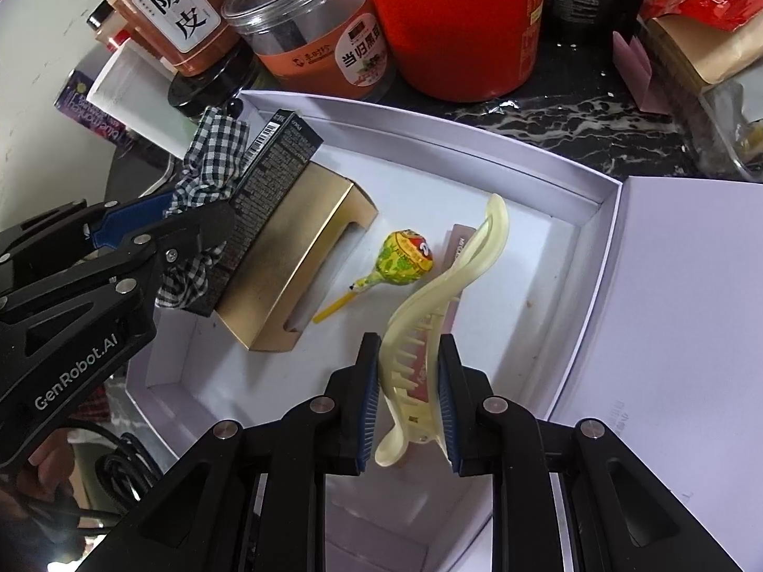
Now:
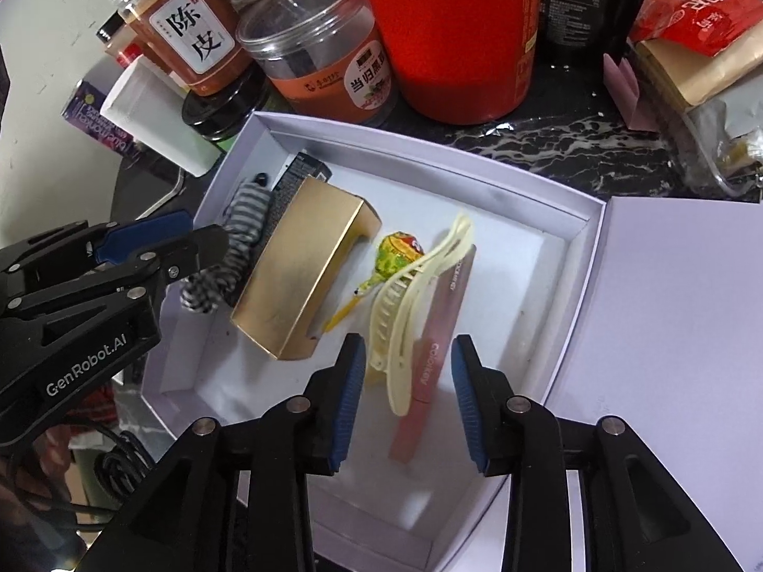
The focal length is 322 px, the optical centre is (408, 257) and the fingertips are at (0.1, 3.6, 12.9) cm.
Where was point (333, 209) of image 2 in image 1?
[321, 193]
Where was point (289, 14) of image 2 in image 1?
out of view
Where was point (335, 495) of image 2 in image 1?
[333, 502]
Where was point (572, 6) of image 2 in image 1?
out of view
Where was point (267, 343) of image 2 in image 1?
[246, 335]
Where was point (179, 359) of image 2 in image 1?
[164, 355]
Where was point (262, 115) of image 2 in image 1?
[249, 94]
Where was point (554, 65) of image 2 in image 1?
[561, 43]
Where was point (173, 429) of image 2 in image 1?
[159, 428]
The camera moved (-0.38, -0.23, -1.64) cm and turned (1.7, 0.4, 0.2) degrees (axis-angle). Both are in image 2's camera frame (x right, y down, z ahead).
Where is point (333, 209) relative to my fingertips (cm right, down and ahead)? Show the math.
Match in image 1: (321, 193)
Lens distortion: too large to triangulate
Depth by eye ≈ 16.9 cm
Right of the camera = (x - centre x) · depth / focal length = (333 - 408) · 16.9 / 322 = -3.9 cm
Down from the camera = (y - centre y) · depth / focal length = (209 - 257) · 16.9 / 322 = -2.5 cm
Offset = (right, down, depth) - fingertips = (-3.9, -2.5, 16.9) - (0.1, 3.6, 12.9) = (-4.0, -6.1, 4.0) cm
Would closing now pinch that exact spot? no
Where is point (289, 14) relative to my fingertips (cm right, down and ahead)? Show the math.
Match in image 1: out of view, so can't triangulate
Depth by eye ≈ 12.8 cm
Right of the camera ≈ -6.4 cm
Down from the camera ≈ -13.1 cm
Offset = (right, down, depth) - fingertips = (-6.4, -13.1, 12.8) - (0.1, 3.6, 12.9) = (-6.5, -16.7, -0.1) cm
Would closing now pinch that exact spot? no
